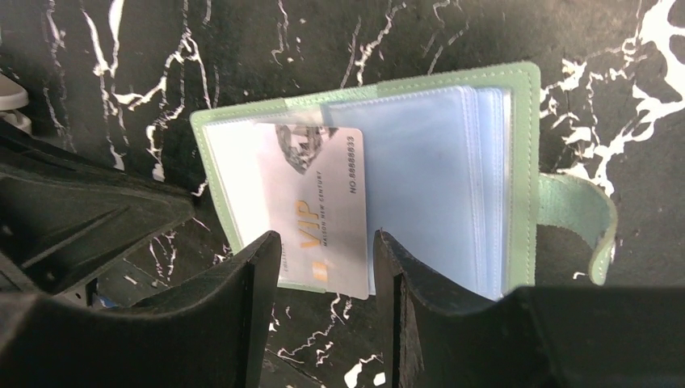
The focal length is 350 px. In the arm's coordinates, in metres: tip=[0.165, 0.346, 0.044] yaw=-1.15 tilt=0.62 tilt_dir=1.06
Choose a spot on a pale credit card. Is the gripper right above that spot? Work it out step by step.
Pale credit card: pixel (288, 166)
Going straight down, the gripper lands at: (339, 223)
Error right in the picture ≈ -0.025 m
Error up in the picture ≈ 0.025 m
Picture right, in the arm's axes = (cos(yaw), sin(yaw)) = (cos(-1.15), sin(-1.15)) = (0.408, -0.913)
Picture up, in the arm's axes = (-sin(yaw), cos(yaw)) = (0.913, 0.408)
Move = error right × picture right + error up × picture up = -0.025 × (0.408, -0.913) + 0.025 × (0.913, 0.408) = (0.013, 0.033) m
New position = tip + move = (0.165, 0.346) + (0.013, 0.033) = (0.178, 0.379) m
Distance to move = √(0.013² + 0.033²) = 0.035 m
Lined up (within 0.02 m)? 0.035 ≥ 0.02, so no
